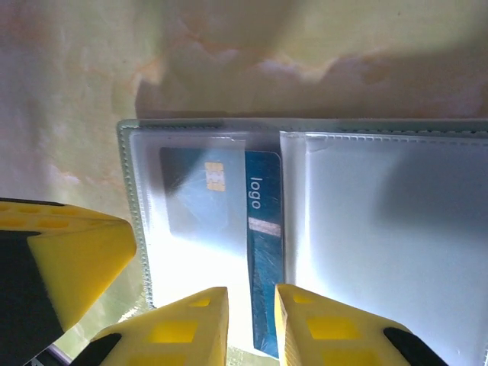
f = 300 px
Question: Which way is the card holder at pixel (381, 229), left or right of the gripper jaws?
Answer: right

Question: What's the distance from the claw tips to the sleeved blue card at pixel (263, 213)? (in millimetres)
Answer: 29 millimetres

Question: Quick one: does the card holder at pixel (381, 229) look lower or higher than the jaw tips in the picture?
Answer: higher

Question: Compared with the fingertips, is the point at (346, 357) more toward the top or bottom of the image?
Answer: bottom

